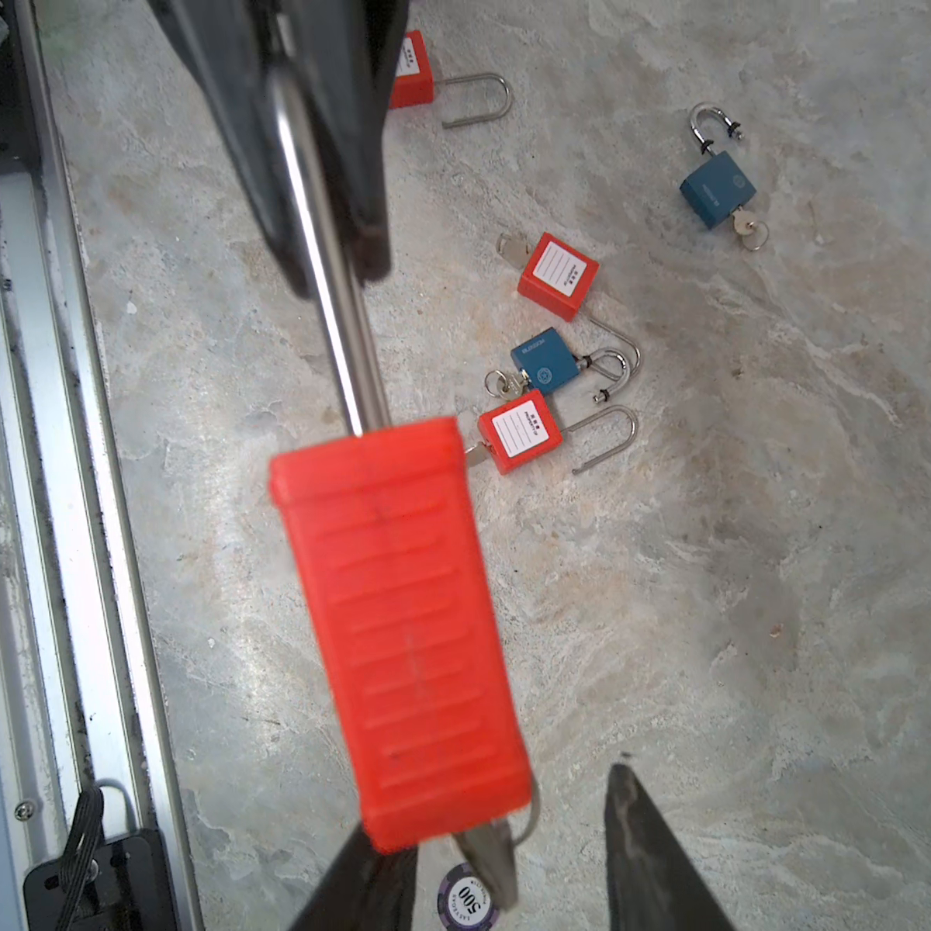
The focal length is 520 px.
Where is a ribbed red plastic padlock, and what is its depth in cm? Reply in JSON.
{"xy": [372, 496], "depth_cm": 5.6}
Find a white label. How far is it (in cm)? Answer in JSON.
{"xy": [558, 269], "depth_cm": 36.8}
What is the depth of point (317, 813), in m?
0.33
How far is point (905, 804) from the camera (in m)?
0.36
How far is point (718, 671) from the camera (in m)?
0.36
